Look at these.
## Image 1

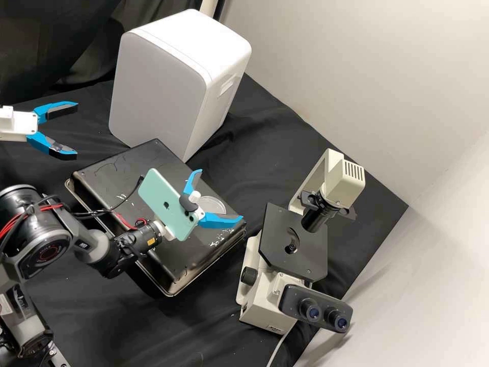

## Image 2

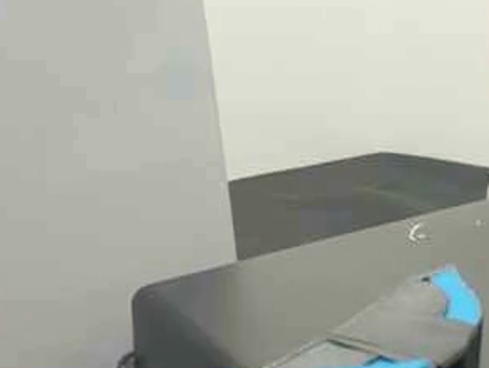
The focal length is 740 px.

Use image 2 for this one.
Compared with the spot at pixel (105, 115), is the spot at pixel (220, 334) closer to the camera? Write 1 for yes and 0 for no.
1
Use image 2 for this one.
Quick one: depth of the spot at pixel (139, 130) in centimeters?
40.4
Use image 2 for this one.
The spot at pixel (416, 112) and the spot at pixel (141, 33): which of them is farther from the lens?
spot at pixel (416, 112)
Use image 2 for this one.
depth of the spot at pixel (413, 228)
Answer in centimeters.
42.0
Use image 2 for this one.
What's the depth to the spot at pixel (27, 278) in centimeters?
38.2
